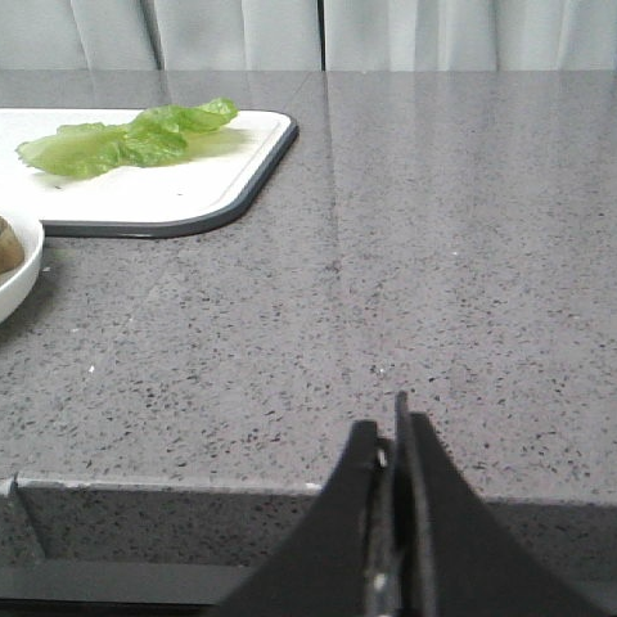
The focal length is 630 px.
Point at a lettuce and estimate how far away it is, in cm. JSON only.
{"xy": [82, 151], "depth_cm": 43.0}
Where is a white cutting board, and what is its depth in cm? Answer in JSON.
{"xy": [194, 196], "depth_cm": 39.7}
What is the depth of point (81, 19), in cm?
74.0
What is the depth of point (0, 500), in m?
0.202
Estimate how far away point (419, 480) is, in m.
0.089
